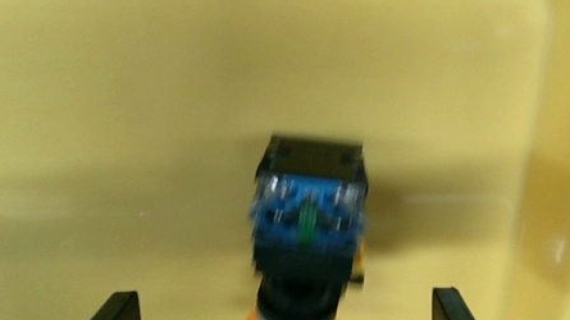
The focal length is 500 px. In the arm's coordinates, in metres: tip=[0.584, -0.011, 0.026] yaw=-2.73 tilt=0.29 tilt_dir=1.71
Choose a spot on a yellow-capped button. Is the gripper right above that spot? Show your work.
Yellow-capped button: at (306, 233)
Where the gripper would land: (287, 296)
Gap right in the picture ≈ 0.007 m
Gap up in the picture ≈ 0.025 m
Picture right, in the arm's axes = (cos(yaw), sin(yaw)) = (cos(-2.73), sin(-2.73)) = (-0.916, -0.400)
Picture up, in the arm's axes = (-sin(yaw), cos(yaw)) = (0.400, -0.916)
Move = gap right · picture right + gap up · picture up = 0.007 · (-0.916, -0.400) + 0.025 · (0.400, -0.916) = (0.004, -0.026) m
Goal = tip + move = (0.584, -0.011) + (0.004, -0.026) = (0.588, -0.037) m
Length of the move = √(0.004² + (-0.026)²) = 0.026 m
Lined up (within 0.02 m)? 0.026 ≥ 0.02, so no
